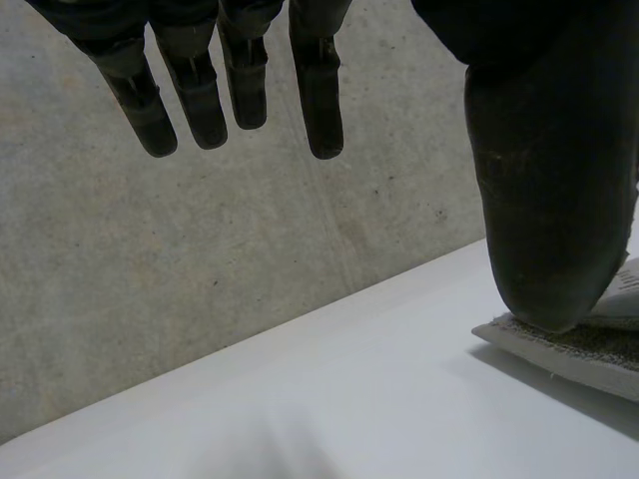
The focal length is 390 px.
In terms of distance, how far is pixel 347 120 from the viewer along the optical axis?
0.676 metres

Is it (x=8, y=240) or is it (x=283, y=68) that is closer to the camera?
(x=8, y=240)

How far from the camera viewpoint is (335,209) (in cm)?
66.7

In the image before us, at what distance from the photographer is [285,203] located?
2.101 ft

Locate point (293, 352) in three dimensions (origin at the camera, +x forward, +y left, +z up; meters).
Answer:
(0.473, 0.033, -0.133)

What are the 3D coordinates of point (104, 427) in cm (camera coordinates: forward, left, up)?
(43.0, 23.9, -20.5)

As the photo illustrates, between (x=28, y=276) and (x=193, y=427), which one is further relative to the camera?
(x=28, y=276)

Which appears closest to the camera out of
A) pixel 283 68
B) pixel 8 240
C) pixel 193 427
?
pixel 193 427

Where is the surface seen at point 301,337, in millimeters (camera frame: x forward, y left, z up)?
(524, 26, -127)

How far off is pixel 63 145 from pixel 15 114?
68mm

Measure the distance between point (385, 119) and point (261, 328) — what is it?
1.385 feet

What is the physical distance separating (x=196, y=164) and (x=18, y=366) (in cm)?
36.9

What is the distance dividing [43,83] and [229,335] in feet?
1.457

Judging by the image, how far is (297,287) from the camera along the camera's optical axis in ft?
2.113

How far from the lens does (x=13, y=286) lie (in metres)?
0.525

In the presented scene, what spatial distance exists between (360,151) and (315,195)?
11.6cm

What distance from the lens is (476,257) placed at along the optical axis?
24.93 inches

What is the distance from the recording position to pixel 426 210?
0.722 metres

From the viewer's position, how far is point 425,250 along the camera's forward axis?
2.360 feet

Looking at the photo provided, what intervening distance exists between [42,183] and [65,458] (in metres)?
0.359

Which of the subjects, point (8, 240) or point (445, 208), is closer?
point (8, 240)

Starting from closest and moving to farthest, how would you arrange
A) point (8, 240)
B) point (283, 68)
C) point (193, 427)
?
point (193, 427) → point (8, 240) → point (283, 68)

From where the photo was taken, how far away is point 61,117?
0.544 meters
